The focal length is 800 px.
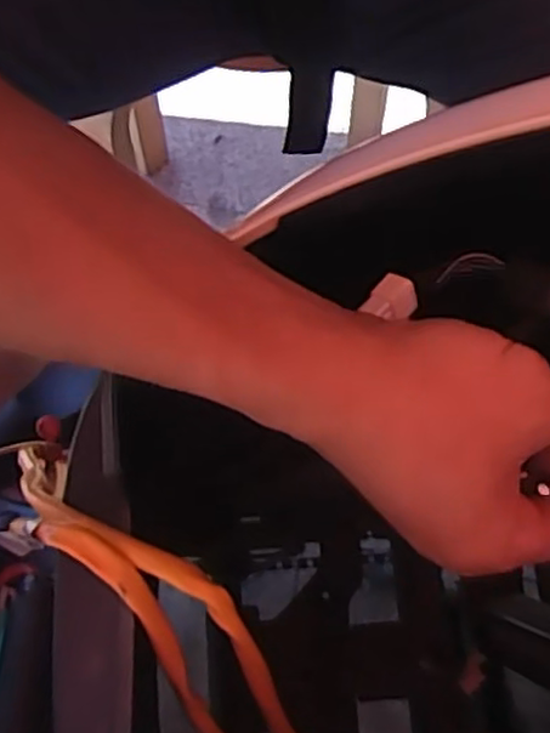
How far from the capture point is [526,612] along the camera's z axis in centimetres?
50.0

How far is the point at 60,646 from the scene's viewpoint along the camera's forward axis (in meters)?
0.285

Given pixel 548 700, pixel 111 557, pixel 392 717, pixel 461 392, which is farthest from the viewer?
pixel 392 717

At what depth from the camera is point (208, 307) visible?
0.724ft

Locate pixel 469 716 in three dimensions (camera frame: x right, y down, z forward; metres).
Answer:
(0.136, 0.245, 0.539)

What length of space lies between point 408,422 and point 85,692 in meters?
0.151

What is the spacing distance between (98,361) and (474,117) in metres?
0.172

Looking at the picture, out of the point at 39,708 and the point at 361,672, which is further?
the point at 361,672

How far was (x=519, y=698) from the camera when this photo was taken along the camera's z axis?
466 mm

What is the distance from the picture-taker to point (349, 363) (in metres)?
0.232

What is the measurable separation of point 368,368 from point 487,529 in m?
0.063

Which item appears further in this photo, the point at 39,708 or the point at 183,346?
the point at 39,708

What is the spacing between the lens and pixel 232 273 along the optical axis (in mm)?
227

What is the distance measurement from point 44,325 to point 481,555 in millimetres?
147

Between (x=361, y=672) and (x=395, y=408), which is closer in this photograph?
(x=395, y=408)

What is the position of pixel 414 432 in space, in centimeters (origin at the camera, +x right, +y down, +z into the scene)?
(4.1, 1.9, 23.2)

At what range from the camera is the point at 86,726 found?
268mm

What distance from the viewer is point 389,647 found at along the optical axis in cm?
55.3

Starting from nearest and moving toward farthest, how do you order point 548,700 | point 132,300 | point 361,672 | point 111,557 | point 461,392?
point 132,300 → point 461,392 → point 111,557 → point 548,700 → point 361,672

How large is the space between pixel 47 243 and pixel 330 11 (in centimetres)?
27.2

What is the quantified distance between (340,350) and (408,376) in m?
0.022

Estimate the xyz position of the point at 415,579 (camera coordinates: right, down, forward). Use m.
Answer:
(0.104, 0.157, 0.576)

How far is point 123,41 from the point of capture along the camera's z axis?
37.9 centimetres
